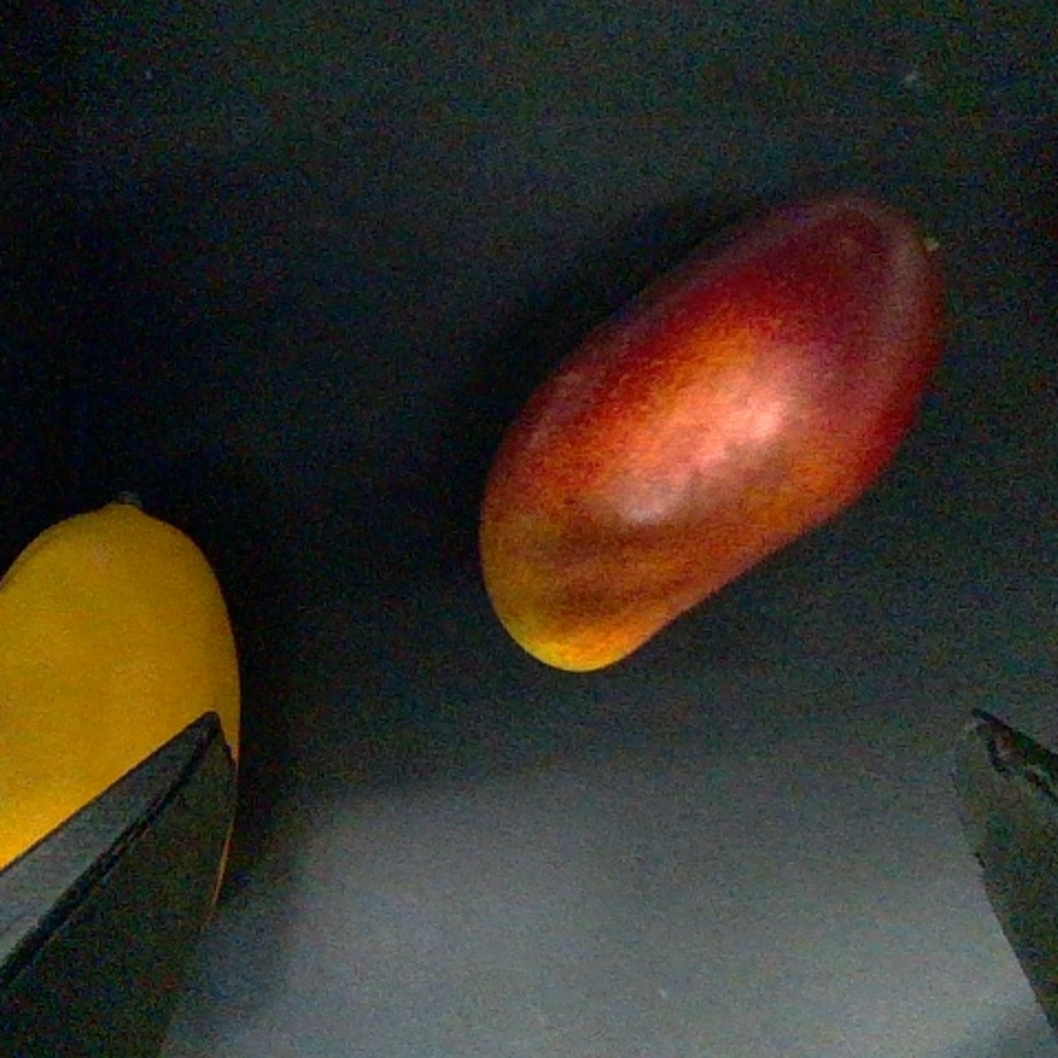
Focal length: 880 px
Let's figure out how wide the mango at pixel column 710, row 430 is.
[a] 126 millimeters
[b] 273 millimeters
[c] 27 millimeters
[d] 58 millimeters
[d]
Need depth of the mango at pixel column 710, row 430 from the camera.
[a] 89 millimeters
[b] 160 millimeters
[b]
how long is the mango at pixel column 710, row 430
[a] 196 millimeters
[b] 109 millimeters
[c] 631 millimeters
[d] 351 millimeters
[b]
